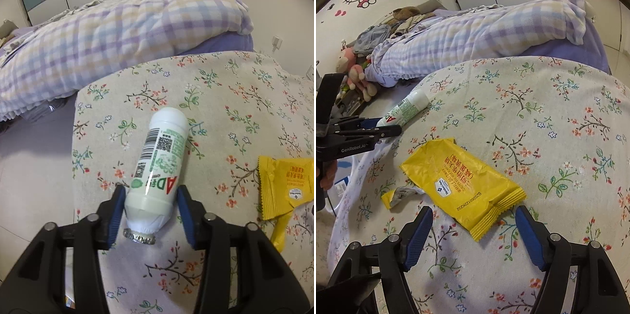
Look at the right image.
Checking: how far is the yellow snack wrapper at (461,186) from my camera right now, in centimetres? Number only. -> 12.8
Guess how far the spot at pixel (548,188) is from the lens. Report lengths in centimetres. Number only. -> 12.2
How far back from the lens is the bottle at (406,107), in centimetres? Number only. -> 21.2
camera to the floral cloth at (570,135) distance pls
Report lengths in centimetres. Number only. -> 13.9
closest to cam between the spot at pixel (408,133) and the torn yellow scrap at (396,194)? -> torn yellow scrap at (396,194)
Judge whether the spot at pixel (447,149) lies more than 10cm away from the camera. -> yes
